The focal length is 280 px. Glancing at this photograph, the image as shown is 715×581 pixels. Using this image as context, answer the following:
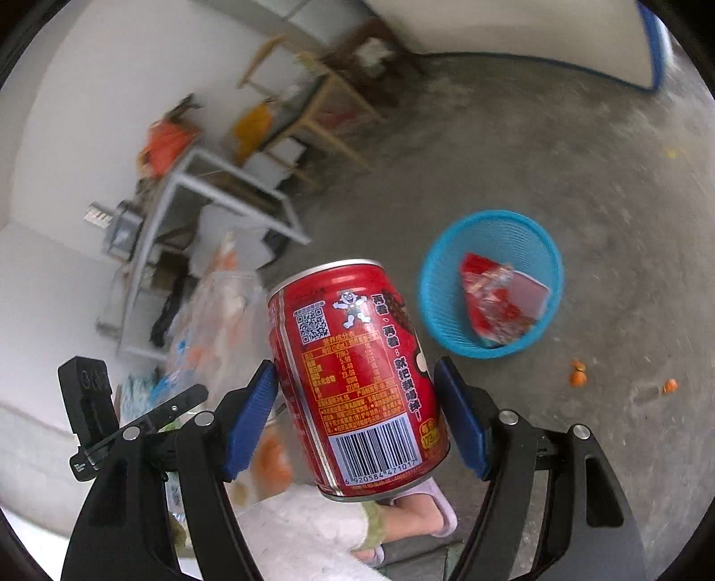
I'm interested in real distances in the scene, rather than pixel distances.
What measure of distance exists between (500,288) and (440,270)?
0.135m

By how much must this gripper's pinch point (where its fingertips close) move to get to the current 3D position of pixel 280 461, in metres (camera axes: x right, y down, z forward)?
(-0.074, 0.126, 0.099)

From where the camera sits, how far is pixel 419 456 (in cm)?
8.7

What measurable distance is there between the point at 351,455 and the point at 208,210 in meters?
1.787

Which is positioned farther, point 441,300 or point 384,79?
point 384,79

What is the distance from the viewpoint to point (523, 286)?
448mm

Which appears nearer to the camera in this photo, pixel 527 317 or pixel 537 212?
pixel 527 317

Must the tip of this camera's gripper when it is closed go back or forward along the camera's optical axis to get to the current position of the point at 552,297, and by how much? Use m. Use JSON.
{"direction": "forward", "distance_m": 0.185}

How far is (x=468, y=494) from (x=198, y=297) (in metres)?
0.792

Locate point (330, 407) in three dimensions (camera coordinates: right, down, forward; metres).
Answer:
(-0.009, 0.040, 0.092)

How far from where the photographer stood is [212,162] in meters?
1.267

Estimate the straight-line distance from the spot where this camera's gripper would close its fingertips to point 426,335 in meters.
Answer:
0.595

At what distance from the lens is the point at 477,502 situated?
43.4 cm

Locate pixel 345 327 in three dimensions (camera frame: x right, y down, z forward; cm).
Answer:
(-0.3, 1.1, 9.8)

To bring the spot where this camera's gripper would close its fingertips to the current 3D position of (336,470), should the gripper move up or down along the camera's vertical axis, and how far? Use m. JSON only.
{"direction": "down", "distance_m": 0.028}

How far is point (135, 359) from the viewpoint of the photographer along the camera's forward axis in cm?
156.1

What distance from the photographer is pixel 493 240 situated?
0.456 meters

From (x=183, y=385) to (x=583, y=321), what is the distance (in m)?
0.810

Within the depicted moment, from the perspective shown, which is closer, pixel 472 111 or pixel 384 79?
pixel 472 111

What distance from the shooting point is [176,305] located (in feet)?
4.453

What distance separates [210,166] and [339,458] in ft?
6.690

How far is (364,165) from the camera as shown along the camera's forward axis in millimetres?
1078

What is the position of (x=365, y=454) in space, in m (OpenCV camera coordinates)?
(0.004, 0.056, 0.085)

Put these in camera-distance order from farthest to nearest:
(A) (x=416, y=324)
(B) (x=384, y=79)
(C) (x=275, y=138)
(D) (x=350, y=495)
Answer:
(B) (x=384, y=79) → (C) (x=275, y=138) → (A) (x=416, y=324) → (D) (x=350, y=495)

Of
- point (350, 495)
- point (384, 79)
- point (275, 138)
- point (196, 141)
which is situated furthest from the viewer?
point (384, 79)

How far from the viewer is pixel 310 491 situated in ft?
1.264

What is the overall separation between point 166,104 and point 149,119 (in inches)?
7.39
